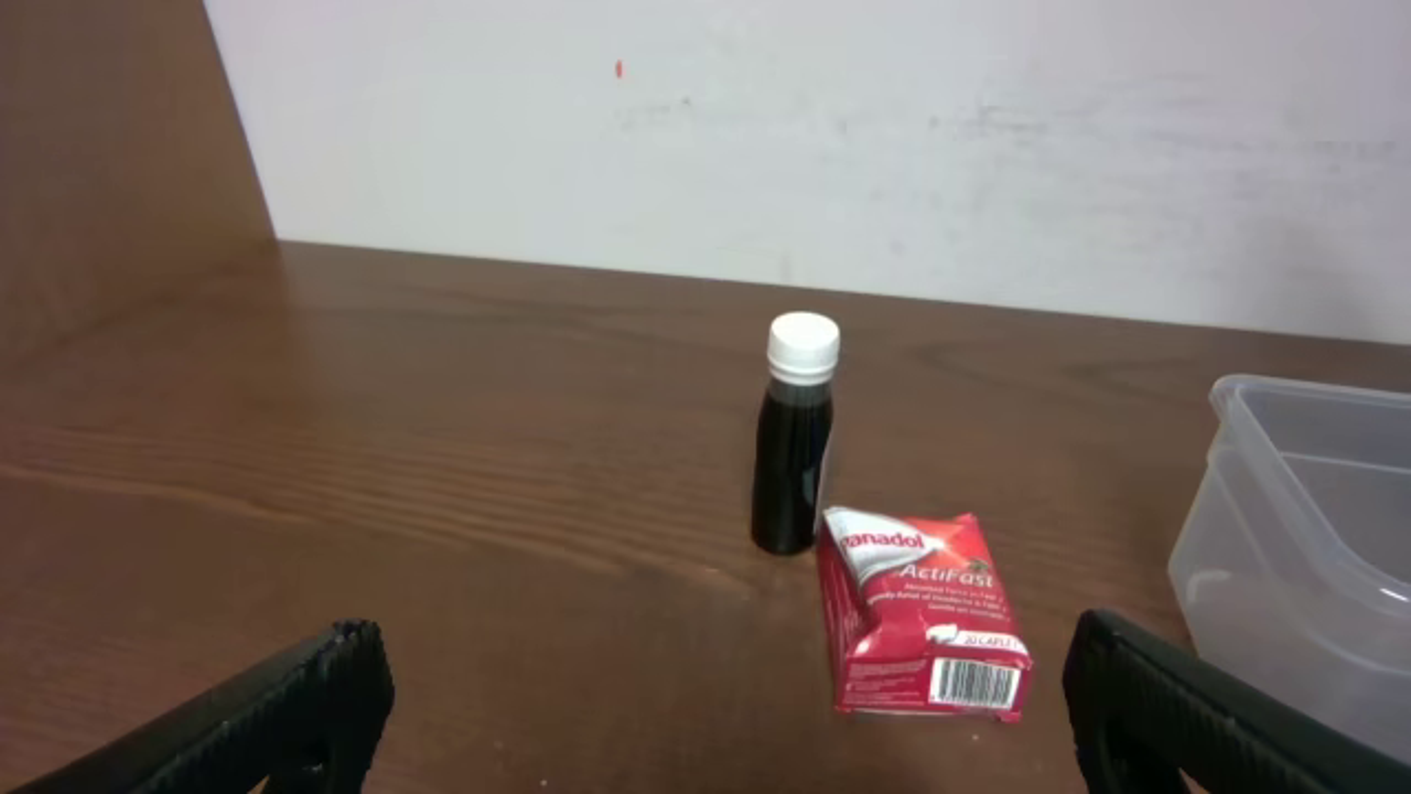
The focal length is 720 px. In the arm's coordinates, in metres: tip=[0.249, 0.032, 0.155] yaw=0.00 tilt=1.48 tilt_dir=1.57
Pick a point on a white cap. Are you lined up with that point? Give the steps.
White cap: at (801, 329)
Where the gripper would land, going straight down: below the image
Gap right in the image: about 0.040 m
Gap up in the image: about 0.210 m
Image right, in the arm's axes = (cos(yaw), sin(yaw)) = (cos(0.00), sin(0.00)) = (1.000, 0.000)
Image up, in the arm's axes = (-sin(yaw), cos(yaw)) = (0.000, 1.000)
Move = gap right * image right + gap up * image up = 0.040 * (1.000, 0.000) + 0.210 * (0.000, 1.000) = (0.040, 0.210) m
Goal = tip + move = (0.249, 0.032) + (0.040, 0.210) = (0.289, 0.242) m
Distance to move = sqrt(0.040^2 + 0.210^2) = 0.214 m
Lined up (within 0.02 m)? 0.214 >= 0.02, so no
